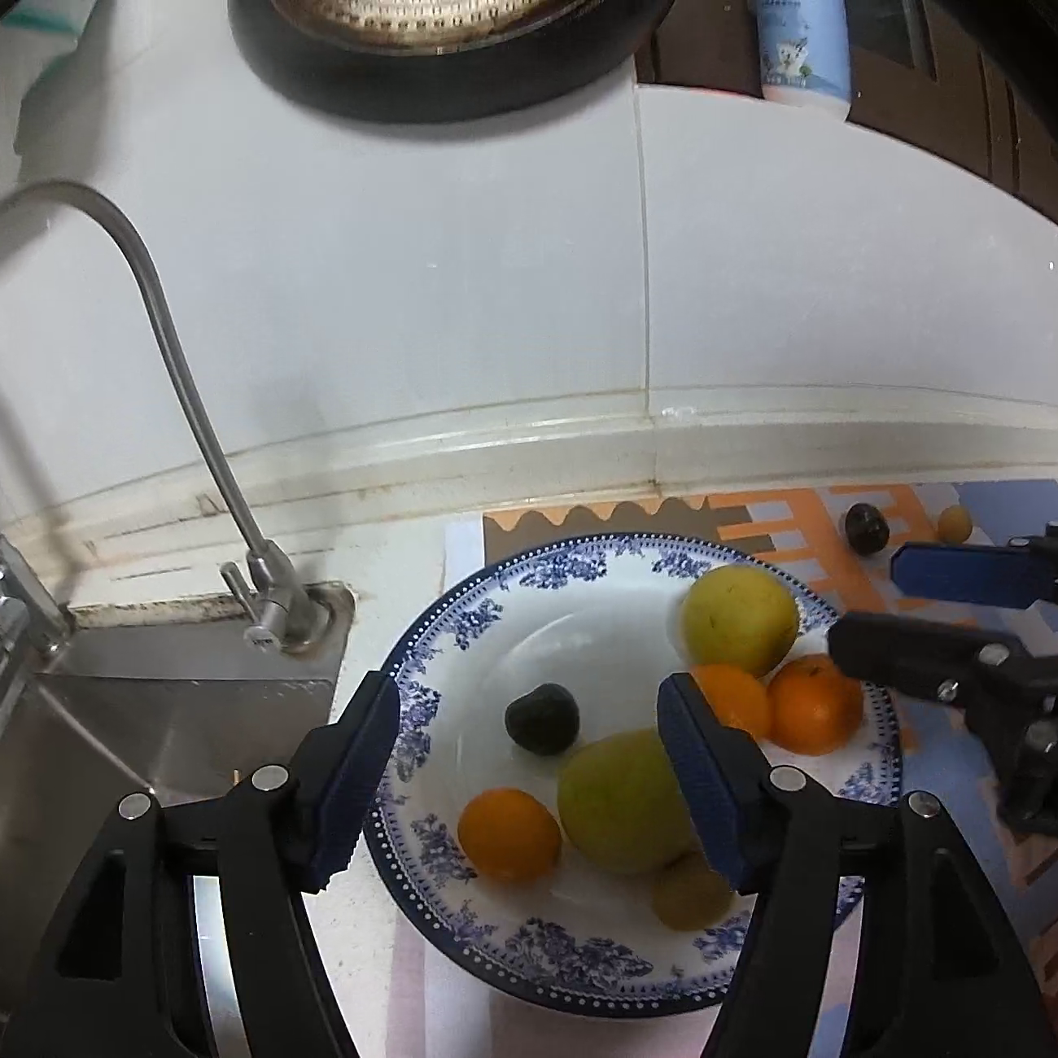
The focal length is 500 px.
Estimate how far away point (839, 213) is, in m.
0.201
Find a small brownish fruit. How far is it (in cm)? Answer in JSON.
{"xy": [688, 890], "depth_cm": 11.9}
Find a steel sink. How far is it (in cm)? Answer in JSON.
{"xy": [127, 733], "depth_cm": 22.1}
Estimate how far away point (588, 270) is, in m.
0.234
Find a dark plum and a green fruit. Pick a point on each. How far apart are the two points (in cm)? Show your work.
Dark plum: pixel (541, 717), depth ≈ 17.3 cm
Green fruit: pixel (619, 802), depth ≈ 12.5 cm
Gap in the image plane ≈ 2.3 cm
Depth gap = 17.3 - 12.5 = 4.8 cm
Straight-line distance = √(gap in the image plane² + depth gap²) = √(2.3² + 4.8²) = 5.3 cm
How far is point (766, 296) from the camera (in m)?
0.242
